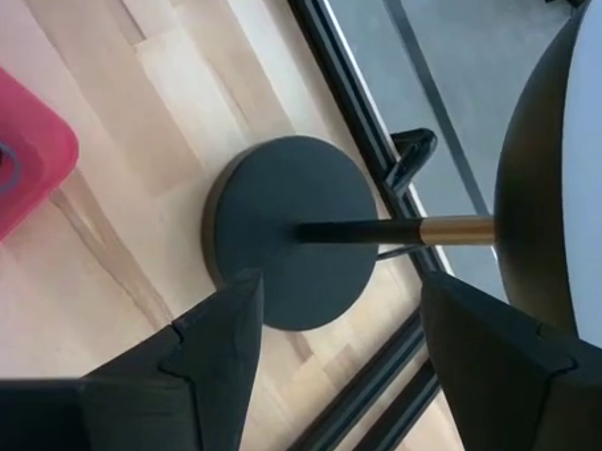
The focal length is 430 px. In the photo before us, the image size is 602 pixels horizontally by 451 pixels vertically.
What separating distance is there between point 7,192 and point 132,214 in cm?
7.2

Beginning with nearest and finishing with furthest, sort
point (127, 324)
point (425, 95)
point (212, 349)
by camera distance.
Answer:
point (212, 349) < point (127, 324) < point (425, 95)

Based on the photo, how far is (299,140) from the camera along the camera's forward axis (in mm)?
338

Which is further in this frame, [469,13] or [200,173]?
[469,13]

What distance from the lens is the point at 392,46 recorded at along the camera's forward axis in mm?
1588

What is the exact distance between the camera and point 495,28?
1.930 m

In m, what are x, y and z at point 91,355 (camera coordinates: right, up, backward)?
(-0.135, -0.084, -0.282)

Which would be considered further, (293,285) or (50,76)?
(293,285)

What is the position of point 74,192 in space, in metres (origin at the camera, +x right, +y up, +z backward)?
(-0.145, 0.021, -0.278)

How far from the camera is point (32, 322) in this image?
0.869ft

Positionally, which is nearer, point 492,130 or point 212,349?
point 212,349

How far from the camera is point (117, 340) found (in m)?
0.290

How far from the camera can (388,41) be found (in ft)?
5.171

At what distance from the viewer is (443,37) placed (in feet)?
5.723

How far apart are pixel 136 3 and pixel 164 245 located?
170 millimetres

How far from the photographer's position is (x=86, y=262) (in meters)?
0.281

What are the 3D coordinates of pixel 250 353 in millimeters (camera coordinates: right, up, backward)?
(-10, -27, -90)

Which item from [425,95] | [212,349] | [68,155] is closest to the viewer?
[212,349]

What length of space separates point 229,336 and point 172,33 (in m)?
0.297

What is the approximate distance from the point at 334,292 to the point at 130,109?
0.205 meters

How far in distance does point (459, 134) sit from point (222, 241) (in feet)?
5.545

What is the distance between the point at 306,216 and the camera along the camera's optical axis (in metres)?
0.338

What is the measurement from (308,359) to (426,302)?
28.4cm
